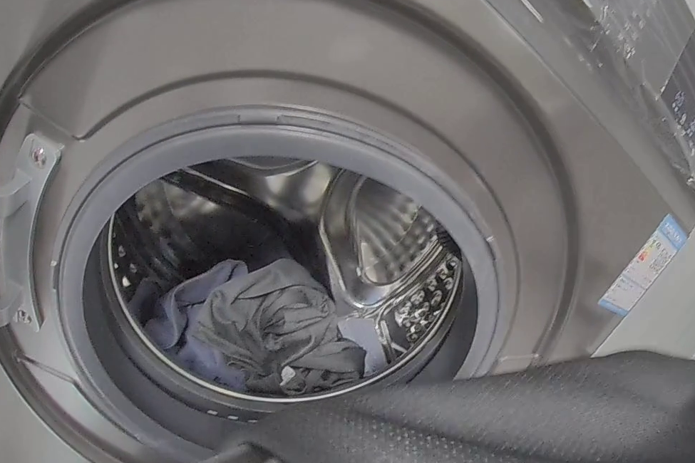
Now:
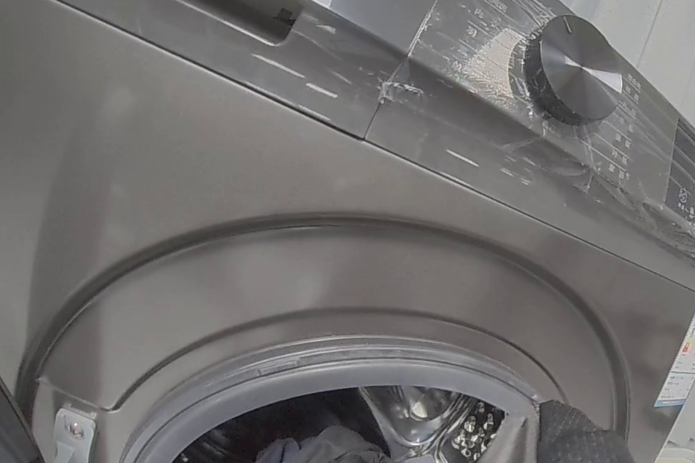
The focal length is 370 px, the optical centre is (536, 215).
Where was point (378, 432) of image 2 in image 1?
[327, 281]
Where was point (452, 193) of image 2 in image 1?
[470, 0]
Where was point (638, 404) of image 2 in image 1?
[580, 294]
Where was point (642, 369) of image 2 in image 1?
[595, 259]
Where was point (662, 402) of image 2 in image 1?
[606, 302]
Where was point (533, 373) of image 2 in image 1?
[494, 217]
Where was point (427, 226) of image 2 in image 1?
[438, 24]
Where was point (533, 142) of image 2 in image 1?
out of view
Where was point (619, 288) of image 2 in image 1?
[596, 161]
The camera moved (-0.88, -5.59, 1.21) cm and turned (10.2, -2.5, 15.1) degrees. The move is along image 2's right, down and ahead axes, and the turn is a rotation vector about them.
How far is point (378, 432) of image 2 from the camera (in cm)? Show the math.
In image 1: (327, 281)
Lens distortion: too large to triangulate
Estimated depth ≈ 47.6 cm
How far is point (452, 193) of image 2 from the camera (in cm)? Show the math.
In image 1: (470, 0)
Lens distortion: too large to triangulate
Estimated depth ≈ 17.8 cm
